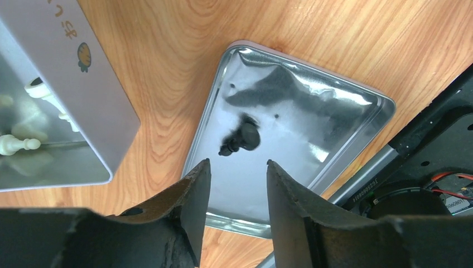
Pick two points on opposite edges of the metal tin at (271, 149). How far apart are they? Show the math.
Physical span ~ 12.4 cm
Opposite edges: (199, 122), (339, 175)
Apparent span = sqrt((339 - 199)**2 + (175 - 122)**2) = 150 px
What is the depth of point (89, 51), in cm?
13.3
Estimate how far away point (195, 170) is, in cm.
12.0
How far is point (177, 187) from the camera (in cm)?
9.8
